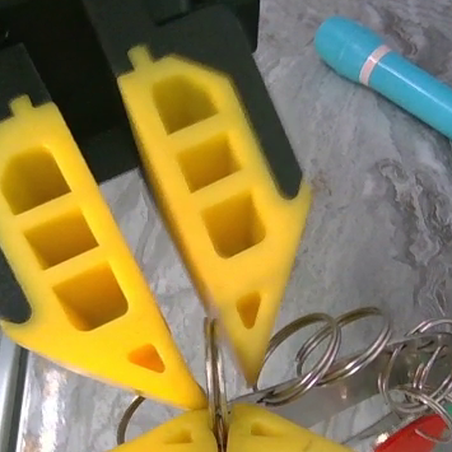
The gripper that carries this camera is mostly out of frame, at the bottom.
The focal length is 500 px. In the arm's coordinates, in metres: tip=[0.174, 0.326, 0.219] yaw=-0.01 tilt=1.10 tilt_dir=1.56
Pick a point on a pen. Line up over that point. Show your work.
Pen: pixel (430, 99)
Spot straight below the gripper: (221, 434)
Error right in the image ≈ 0.180 m
Error up in the image ≈ 0.313 m
Image right, in the arm's axes = (cos(yaw), sin(yaw)) = (cos(-0.01), sin(-0.01)) = (1.000, -0.010)
Image up, in the arm's axes = (-sin(yaw), cos(yaw)) = (0.010, 1.000)
Move = error right * image right + error up * image up = 0.180 * (1.000, -0.010) + 0.313 * (0.010, 1.000) = (0.183, 0.311) m
Target = tip + move = (0.174, 0.326) + (0.183, 0.311) = (0.357, 0.637) m
Length of the move = sqrt(0.183^2 + 0.311^2) = 0.361 m
Lined up already (within 0.02 m)? 0.361 >= 0.02, so no
